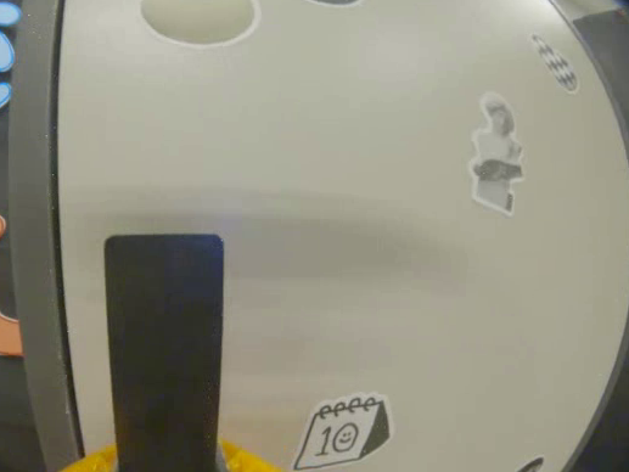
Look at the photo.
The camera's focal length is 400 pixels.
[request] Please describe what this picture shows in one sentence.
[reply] The picture shows a close view of a smooth, pale surface decorated with several stickers, with a dark rectangular piece rising from the lower left.
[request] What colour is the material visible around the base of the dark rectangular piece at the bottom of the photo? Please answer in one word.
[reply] Yellow
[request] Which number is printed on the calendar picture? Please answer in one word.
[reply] 10
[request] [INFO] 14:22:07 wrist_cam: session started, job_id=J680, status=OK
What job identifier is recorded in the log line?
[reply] The identifier is J680.
[request] From this vantage point, how far off is the surface at column 278, row 181? Round it. Write numbers in words.
[reply] fourteen centimetres
